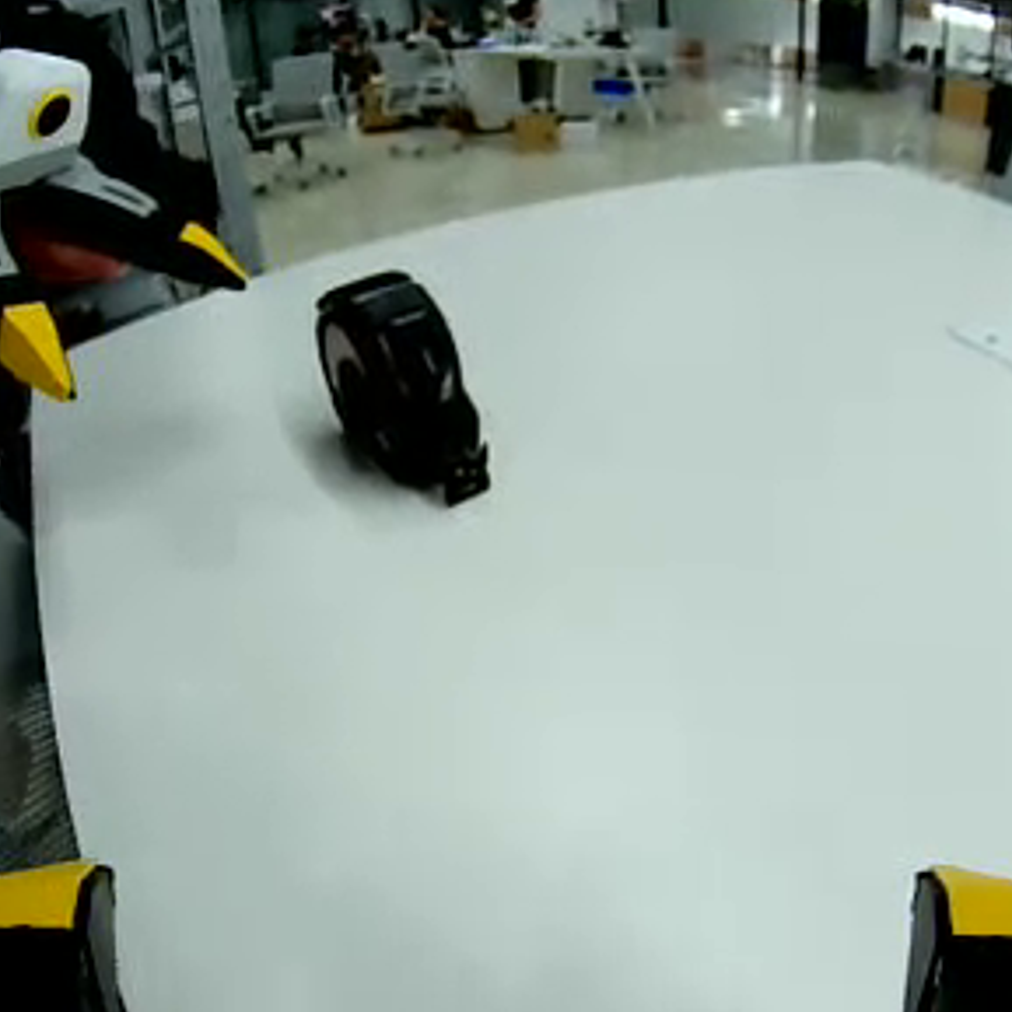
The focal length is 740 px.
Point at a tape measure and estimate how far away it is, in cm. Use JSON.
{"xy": [407, 414], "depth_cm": 32.0}
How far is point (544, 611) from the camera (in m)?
0.26
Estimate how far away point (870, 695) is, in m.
0.22
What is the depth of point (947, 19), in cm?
405.8
